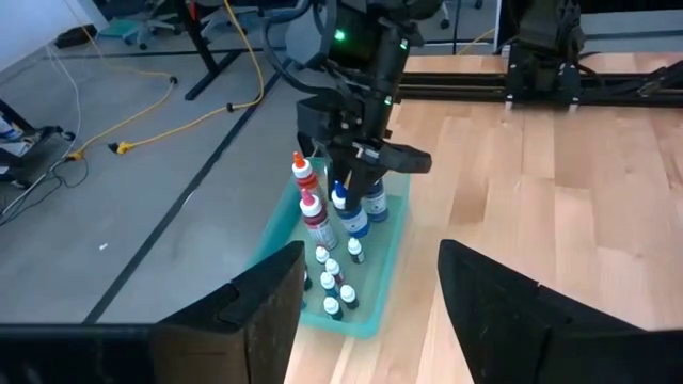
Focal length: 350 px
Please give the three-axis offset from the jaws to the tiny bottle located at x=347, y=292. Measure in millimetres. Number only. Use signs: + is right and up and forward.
(-8, -207, 269)

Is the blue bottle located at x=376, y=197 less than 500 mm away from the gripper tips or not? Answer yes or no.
Yes

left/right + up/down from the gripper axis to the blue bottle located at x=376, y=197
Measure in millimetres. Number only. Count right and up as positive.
(34, -120)

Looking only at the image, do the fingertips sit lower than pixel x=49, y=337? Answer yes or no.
No

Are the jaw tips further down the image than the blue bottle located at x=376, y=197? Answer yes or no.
Yes

